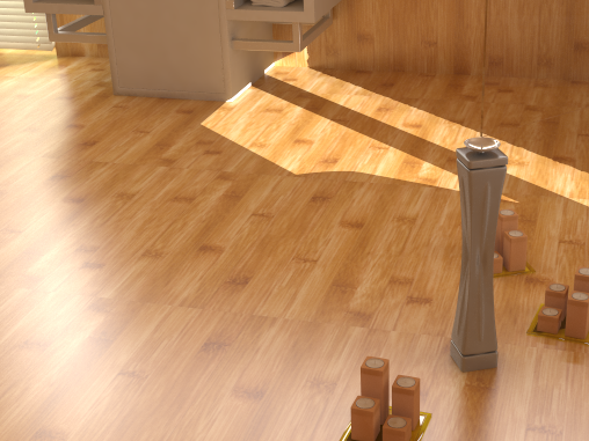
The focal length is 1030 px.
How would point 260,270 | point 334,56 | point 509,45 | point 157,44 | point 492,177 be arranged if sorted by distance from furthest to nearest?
1. point 334,56
2. point 157,44
3. point 509,45
4. point 260,270
5. point 492,177

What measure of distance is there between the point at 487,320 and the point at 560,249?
613 millimetres

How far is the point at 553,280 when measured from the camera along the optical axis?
2.43m

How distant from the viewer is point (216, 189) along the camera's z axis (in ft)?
9.96

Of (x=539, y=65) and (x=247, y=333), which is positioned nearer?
(x=247, y=333)

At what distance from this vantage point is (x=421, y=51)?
403cm

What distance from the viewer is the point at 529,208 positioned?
281 centimetres

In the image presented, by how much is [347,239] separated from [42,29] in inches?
92.4

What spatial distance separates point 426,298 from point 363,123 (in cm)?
127

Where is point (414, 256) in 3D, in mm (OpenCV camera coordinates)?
(302, 91, 2575)

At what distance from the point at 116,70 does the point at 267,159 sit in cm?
95

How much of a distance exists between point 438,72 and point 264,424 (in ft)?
7.86

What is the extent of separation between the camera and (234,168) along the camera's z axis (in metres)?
3.19

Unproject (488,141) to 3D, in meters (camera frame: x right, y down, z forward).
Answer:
(0.37, -0.15, 1.94)

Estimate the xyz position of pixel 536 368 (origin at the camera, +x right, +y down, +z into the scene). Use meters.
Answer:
(0.49, 0.30, 2.08)

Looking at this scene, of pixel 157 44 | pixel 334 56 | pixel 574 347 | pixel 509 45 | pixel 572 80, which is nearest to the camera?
pixel 574 347

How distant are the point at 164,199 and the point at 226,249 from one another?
1.33 ft

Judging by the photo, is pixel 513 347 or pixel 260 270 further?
pixel 260 270

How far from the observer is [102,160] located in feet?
10.8

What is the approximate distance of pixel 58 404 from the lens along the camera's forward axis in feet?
6.68

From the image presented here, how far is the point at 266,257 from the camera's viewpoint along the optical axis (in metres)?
2.60

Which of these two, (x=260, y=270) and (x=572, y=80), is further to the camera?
(x=572, y=80)

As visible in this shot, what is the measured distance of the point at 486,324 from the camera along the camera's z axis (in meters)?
2.05
